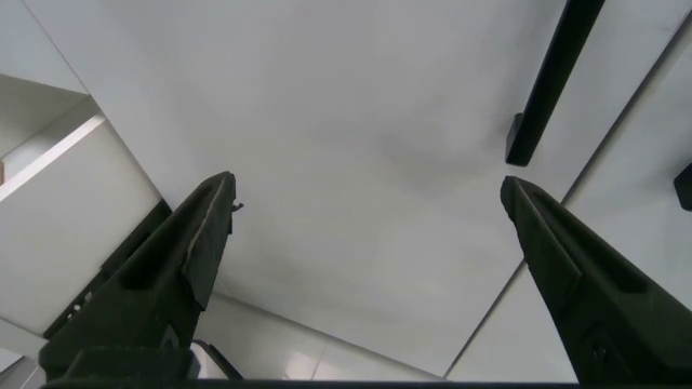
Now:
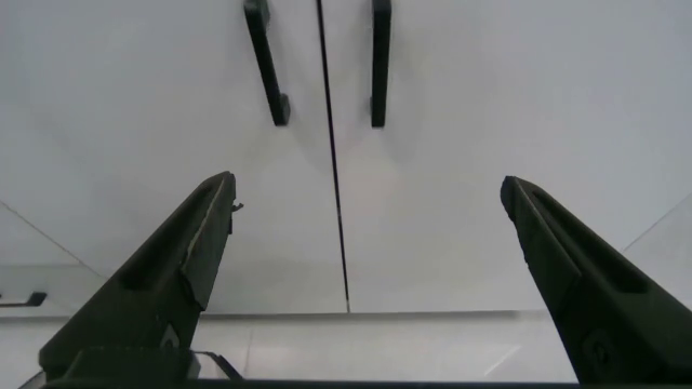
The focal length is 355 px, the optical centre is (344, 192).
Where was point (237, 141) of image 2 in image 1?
[415, 158]
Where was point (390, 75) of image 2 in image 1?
out of view
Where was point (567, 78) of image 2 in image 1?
out of view
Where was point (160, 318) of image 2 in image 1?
on the gripper
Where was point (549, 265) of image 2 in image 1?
on the gripper
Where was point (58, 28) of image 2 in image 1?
out of view
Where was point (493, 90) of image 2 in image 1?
out of view
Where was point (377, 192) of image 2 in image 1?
hidden
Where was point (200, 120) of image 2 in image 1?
[378, 120]
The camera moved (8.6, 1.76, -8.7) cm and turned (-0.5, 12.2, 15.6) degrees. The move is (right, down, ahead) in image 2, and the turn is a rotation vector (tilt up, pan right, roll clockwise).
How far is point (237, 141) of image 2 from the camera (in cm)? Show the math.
In image 1: (415, 158)
Lens distortion: small
With the camera's turn undone = (415, 158) rotated by (0.5, -12.2, -15.6) degrees = (328, 148)
Parallax in x = 328 - 237 = 91 px
Pixels from centre = 328 - 344 = -16 px
Depth = (focal length * move right - pixels from centre * move ahead) / parallax = (355 * 8.6 - (-16) * (-8.7)) / 91 = (3053 - 139.2) / 91 = 2913.8 / 91 = 32.0 cm
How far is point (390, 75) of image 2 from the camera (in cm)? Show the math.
In image 1: out of view, so can't triangulate
Depth ~ 26.5 cm
